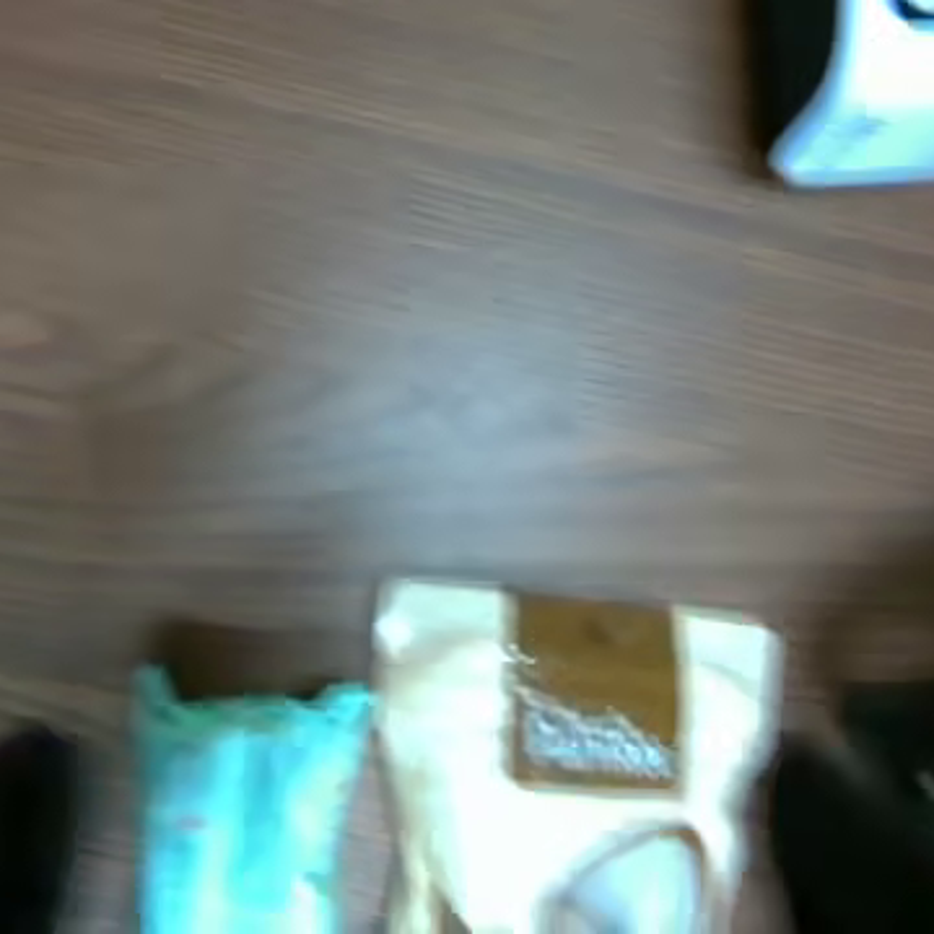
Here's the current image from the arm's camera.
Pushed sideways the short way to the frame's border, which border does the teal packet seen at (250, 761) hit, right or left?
Left

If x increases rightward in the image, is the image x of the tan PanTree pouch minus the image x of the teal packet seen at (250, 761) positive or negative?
Positive

